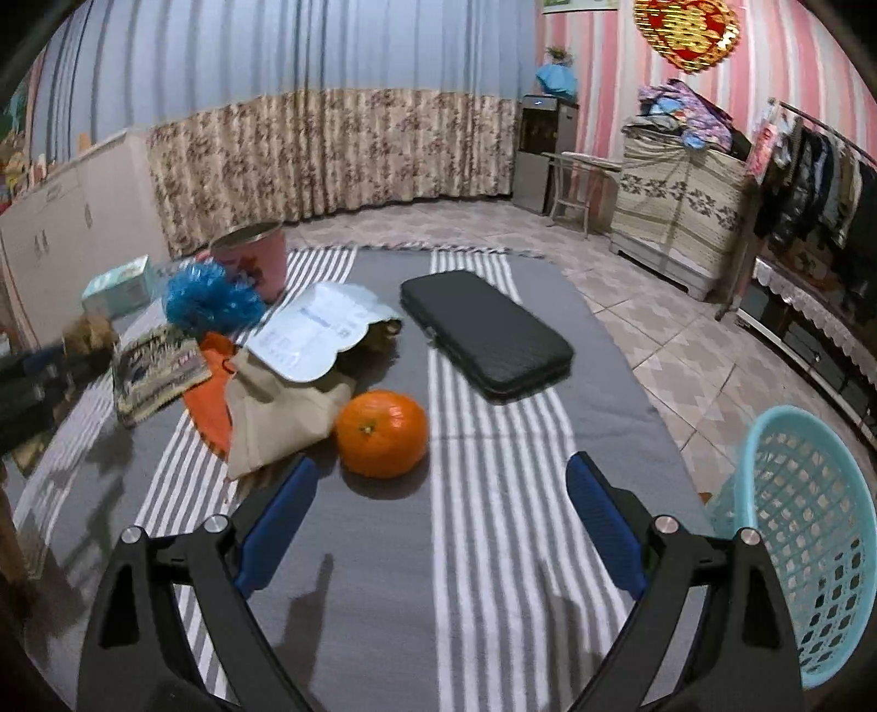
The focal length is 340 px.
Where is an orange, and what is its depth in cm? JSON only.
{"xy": [382, 433], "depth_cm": 15.4}
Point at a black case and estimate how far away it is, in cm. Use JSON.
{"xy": [485, 334], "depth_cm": 24.6}
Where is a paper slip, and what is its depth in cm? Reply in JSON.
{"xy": [315, 331], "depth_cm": 19.5}
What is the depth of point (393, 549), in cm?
13.6
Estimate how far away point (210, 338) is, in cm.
23.1
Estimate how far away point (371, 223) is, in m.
2.082
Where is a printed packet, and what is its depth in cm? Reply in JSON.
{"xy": [157, 370], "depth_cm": 20.5}
